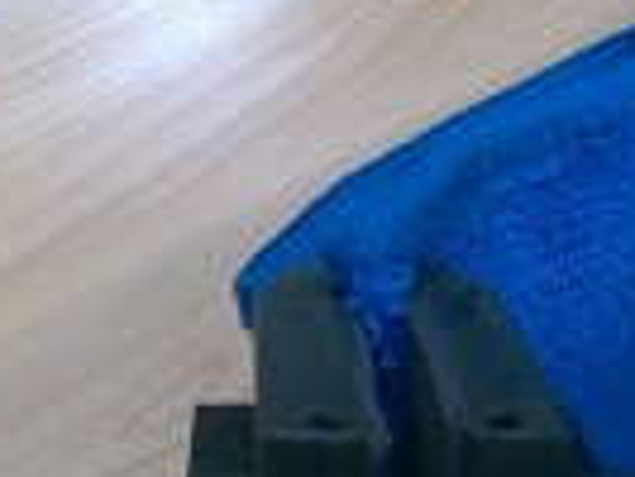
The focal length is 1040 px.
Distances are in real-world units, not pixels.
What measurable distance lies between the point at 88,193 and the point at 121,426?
79mm

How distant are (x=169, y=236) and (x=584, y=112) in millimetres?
201

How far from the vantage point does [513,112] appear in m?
0.11

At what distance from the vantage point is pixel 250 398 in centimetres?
26.2

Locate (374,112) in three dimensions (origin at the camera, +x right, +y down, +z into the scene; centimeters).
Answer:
(1.8, -4.0, 33.4)

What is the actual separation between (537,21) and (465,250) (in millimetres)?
285

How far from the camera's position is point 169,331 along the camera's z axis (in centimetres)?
27.4

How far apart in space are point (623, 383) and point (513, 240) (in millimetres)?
26

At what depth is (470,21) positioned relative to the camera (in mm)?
366

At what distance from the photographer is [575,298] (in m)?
0.11

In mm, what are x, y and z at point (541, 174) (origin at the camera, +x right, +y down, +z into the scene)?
(22, -6, 103)

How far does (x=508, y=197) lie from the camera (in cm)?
10.2

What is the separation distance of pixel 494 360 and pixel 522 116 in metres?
0.03

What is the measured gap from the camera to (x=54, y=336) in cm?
27.0

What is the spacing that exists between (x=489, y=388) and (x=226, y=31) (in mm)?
288

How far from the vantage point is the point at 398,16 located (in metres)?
0.36

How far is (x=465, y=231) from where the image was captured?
10.1cm

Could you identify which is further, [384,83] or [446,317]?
[384,83]

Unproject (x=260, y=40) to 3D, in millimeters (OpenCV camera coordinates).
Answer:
(-20, -66, 352)
